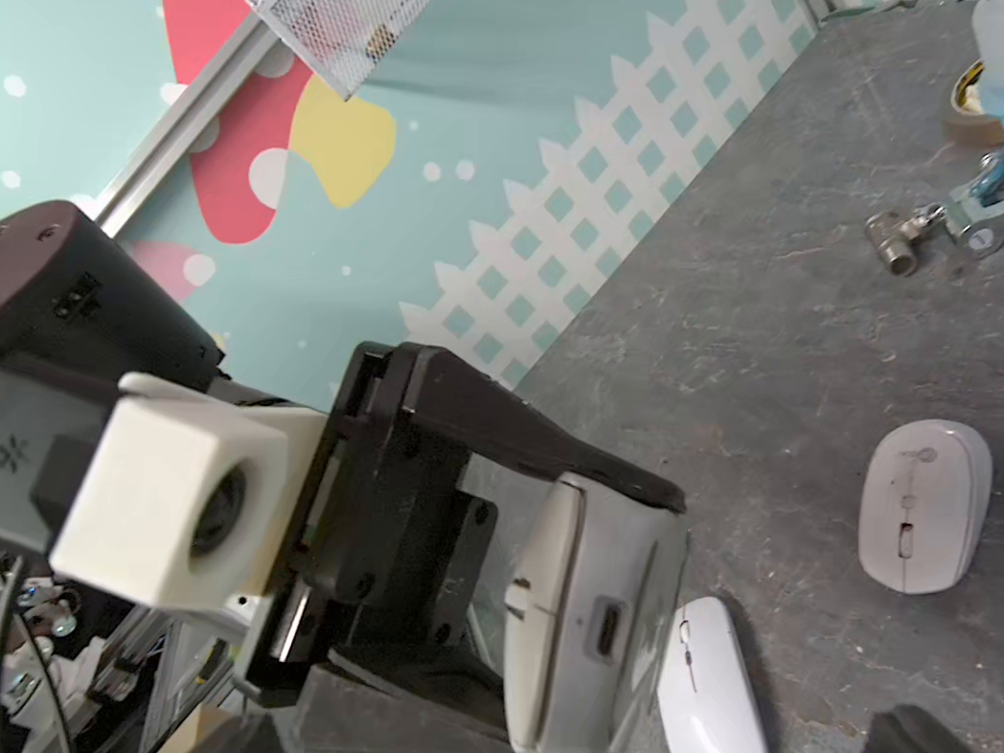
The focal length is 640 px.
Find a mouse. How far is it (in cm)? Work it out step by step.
Location: (705, 690)
Edge pixels: (660, 717), (752, 692)
Size in pixels = sqrt((752 - 660)^2 + (717 - 692)^2) = 95 px
Real size: about 5.6 cm
Distance from the camera = focal length * real size / size in pixels = 640 * 5.6 / 95 = 37.7 cm
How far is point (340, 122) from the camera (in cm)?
65.8
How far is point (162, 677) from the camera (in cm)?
100.7
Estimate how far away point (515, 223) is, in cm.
76.3
